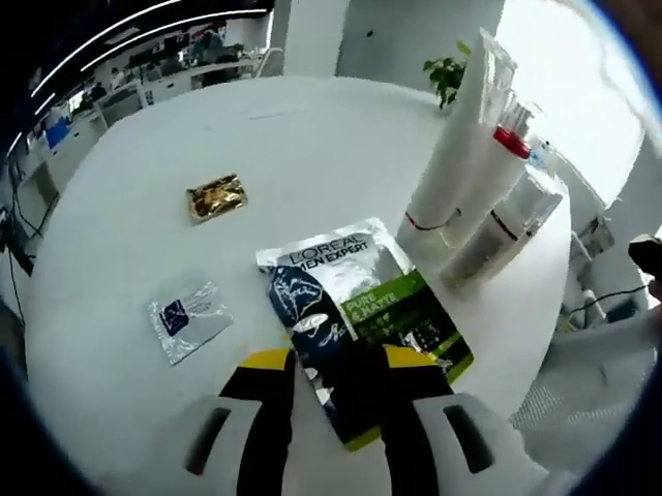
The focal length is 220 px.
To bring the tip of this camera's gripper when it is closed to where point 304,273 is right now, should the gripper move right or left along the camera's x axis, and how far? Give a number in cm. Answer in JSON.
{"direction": "left", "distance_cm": 2.1}

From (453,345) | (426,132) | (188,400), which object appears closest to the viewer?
(188,400)

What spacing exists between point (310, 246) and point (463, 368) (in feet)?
0.53

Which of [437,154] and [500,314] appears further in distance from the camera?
[500,314]

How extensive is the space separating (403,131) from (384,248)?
0.35m

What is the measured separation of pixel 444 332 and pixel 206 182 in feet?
0.94

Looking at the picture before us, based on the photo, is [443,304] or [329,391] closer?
[329,391]

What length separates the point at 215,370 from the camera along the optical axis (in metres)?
0.11

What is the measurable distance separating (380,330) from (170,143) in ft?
1.45

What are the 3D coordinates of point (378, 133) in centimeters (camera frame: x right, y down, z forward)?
(8.0, -21.3, 36.6)

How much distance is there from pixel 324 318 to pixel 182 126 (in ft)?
1.60

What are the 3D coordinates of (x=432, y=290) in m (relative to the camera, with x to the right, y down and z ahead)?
(0.083, 0.037, 0.170)

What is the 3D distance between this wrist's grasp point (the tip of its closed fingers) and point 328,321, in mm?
17

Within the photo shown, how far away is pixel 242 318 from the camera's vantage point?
0.14 m

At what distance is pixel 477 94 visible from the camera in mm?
77

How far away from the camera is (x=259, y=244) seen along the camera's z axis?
0.581 feet

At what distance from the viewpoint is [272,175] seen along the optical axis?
0.784ft

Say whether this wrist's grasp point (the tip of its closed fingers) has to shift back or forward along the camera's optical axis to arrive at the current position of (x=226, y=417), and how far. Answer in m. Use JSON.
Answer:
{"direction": "back", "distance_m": 0.076}

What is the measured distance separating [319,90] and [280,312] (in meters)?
0.69

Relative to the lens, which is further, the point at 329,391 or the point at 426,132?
the point at 426,132

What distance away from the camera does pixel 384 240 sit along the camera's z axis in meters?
0.19

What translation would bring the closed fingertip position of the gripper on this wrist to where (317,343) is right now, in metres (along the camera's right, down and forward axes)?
(-0.009, 0.012, 0.007)

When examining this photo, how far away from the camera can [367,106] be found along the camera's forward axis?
49.5 centimetres

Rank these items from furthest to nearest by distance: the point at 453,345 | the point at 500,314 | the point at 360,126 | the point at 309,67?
the point at 309,67
the point at 360,126
the point at 500,314
the point at 453,345

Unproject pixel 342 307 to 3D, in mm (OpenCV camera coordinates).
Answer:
(5, 42, 149)

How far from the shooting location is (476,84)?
0.07 m

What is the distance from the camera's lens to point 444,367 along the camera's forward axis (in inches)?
5.04
